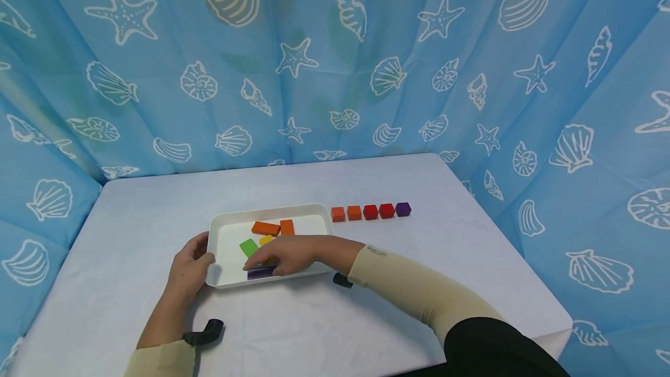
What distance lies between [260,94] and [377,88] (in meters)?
0.290

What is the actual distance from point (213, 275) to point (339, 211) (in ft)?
1.047

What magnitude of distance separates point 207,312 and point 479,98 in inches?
34.77

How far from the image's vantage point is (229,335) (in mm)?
465

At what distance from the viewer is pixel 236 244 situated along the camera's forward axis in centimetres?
58.2

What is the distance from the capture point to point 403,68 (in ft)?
2.084

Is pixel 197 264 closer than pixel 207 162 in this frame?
Yes

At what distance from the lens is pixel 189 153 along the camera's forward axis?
68.6 centimetres

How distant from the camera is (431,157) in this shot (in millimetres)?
883

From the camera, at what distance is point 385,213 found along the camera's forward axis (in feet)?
2.199

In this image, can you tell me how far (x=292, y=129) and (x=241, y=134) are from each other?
5.33 inches

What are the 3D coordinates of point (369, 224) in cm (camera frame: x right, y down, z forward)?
(10.2, 10.0, 66.0)

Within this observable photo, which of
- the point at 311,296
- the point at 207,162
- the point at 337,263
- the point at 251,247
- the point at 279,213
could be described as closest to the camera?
the point at 337,263

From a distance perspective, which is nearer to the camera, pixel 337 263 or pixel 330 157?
pixel 337 263

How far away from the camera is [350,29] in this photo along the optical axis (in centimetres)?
52.8

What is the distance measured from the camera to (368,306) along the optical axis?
0.515 metres

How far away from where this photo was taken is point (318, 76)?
606 millimetres

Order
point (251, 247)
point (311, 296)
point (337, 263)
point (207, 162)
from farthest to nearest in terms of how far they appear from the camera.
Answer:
point (207, 162) → point (251, 247) → point (311, 296) → point (337, 263)

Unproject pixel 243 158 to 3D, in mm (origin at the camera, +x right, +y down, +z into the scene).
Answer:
(-248, -100, 750)

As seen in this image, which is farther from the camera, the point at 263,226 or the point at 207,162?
the point at 207,162

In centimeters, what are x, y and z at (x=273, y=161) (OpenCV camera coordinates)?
(-16.8, -9.4, 78.8)

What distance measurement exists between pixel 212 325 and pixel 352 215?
0.385m

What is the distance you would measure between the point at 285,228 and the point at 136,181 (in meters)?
0.444
